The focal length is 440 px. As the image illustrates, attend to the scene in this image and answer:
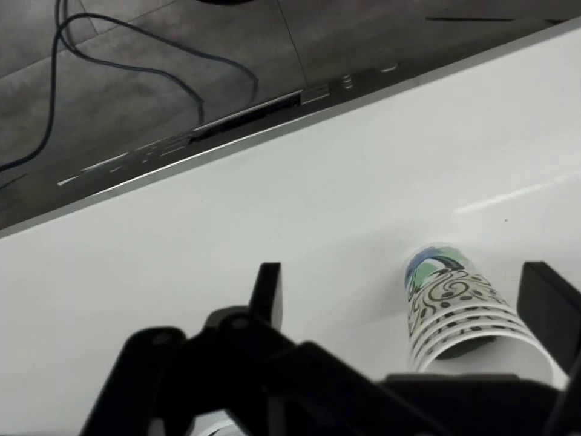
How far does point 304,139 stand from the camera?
0.354 meters

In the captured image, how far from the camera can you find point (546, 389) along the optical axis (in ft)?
0.296

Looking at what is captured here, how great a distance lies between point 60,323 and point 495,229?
0.422 meters

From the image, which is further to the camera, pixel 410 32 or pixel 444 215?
pixel 410 32

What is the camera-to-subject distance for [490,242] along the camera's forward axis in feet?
1.234

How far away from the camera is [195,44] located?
1.165 meters

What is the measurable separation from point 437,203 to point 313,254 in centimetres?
11.6

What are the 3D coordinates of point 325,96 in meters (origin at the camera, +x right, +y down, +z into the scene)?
(0.032, -0.110, 0.403)

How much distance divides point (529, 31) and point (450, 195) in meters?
0.144

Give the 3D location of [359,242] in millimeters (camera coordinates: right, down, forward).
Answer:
(61, 22, 388)

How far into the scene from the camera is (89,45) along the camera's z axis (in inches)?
47.06

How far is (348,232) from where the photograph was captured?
38.4cm

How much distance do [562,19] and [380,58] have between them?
2.743 ft

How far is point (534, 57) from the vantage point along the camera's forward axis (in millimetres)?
311

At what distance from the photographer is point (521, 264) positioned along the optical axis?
383 mm

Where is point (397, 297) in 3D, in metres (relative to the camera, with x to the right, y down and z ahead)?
(0.101, 0.075, 0.409)

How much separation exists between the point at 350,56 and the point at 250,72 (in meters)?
0.265

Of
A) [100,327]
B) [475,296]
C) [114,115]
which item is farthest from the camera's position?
[114,115]

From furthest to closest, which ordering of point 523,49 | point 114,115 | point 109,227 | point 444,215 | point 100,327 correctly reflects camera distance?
1. point 114,115
2. point 100,327
3. point 109,227
4. point 444,215
5. point 523,49

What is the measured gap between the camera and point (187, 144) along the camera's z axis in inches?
17.43

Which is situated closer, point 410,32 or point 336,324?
point 336,324

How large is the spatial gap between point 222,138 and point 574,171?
30.1 cm
